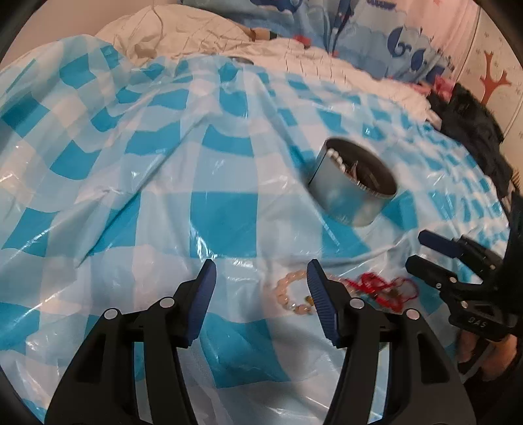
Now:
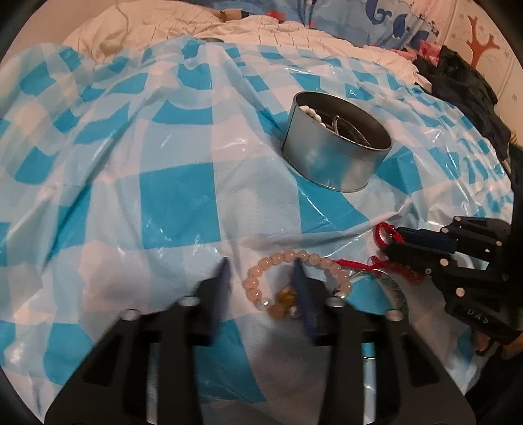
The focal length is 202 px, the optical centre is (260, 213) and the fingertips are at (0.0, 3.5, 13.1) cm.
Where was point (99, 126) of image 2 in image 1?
[148, 138]
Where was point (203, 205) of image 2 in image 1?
[245, 227]
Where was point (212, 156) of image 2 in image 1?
[257, 188]
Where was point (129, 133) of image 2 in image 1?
[179, 152]
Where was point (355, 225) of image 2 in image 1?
[361, 254]
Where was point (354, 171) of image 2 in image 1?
[365, 210]
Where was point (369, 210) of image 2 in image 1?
[373, 242]
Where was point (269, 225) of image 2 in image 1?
[297, 248]
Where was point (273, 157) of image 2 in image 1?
[304, 194]
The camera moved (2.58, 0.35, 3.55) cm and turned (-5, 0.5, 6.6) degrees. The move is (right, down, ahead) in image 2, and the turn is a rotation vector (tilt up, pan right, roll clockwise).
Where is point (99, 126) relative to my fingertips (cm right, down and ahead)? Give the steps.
In image 1: (148, 138)
Lens distortion: too large to triangulate
Estimated depth ~ 13.1 cm
Right of the camera ~ -15.0 cm
Down from the camera ~ -8.2 cm
Offset = (right, down, depth) - fingertips = (-15.0, -8.2, 13.1) - (0.0, 3.5, 13.1) = (-15.0, -11.7, 0.0) cm
Is that point where the fingertips would close? no
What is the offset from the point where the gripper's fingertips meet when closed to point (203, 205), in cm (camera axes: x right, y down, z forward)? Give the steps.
In image 1: (245, 227)
Lens distortion: small
With the camera's turn undone = (245, 227) rotated by (5, -0.5, -6.6) degrees = (244, 211)
Shift in x = 244 - 203 = 41 px
Pixels from centre = 244 - 260 = -16 px
Depth = (focal length * move right - pixels from centre * move ahead) / shift = (202 * 2.58 - (-16) * 3.55) / 41 = (521.16 - (-56.8)) / 41 = 577.96 / 41 = 14.1 cm
Right of the camera = (x - centre x) * depth / focal length = (203 - 260) * 14.1 / 202 = -4.0 cm
Down from the camera = (y - centre y) * depth / focal length = (205 - 213) * 14.1 / 202 = -0.6 cm
Offset = (right, down, depth) - fingertips = (-4.0, -0.6, 14.1) - (0.0, 3.5, 13.1) = (-4.0, -4.1, 1.0) cm
Is that point where the fingertips would close? no
